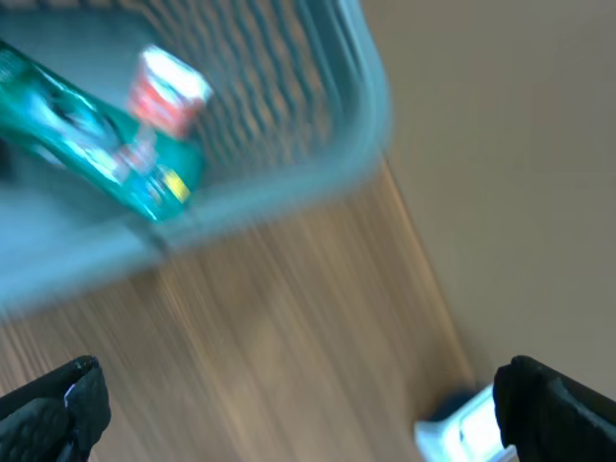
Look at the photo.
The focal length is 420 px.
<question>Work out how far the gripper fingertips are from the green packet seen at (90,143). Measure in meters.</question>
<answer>Around 0.355 m to the green packet seen at (90,143).</answer>
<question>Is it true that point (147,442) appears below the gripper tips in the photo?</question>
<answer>Yes.</answer>
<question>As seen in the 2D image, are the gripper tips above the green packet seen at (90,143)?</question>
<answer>No.</answer>
